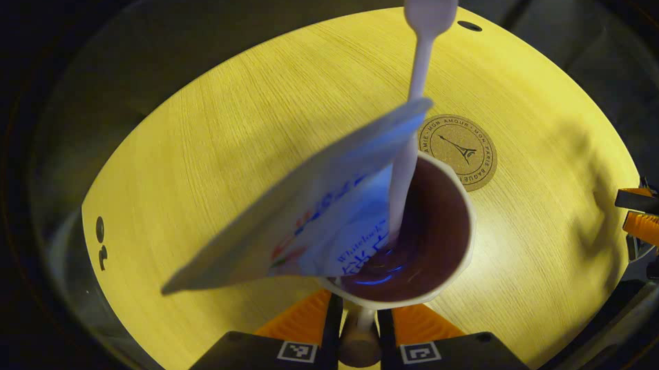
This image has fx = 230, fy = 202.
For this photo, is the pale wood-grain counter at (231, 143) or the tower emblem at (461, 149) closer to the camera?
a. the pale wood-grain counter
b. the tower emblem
b
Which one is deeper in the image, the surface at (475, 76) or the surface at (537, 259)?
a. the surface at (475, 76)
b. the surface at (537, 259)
a
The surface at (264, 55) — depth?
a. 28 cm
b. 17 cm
a
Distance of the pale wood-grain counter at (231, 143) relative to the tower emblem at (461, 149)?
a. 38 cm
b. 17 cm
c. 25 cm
c
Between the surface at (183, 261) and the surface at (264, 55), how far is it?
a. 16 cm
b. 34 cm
b
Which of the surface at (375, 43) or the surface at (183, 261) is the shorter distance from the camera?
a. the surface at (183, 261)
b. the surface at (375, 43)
a
